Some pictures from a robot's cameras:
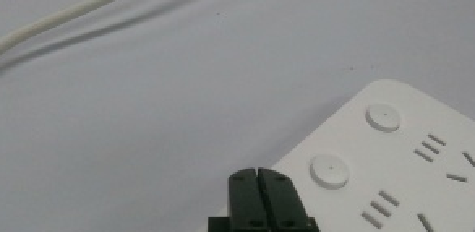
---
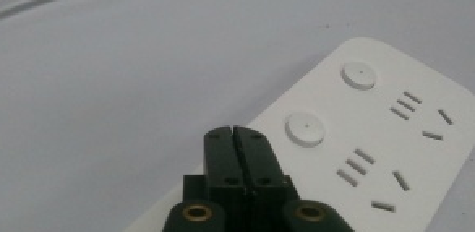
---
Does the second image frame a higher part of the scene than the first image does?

no

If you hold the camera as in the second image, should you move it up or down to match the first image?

up

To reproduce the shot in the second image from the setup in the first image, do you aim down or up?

down

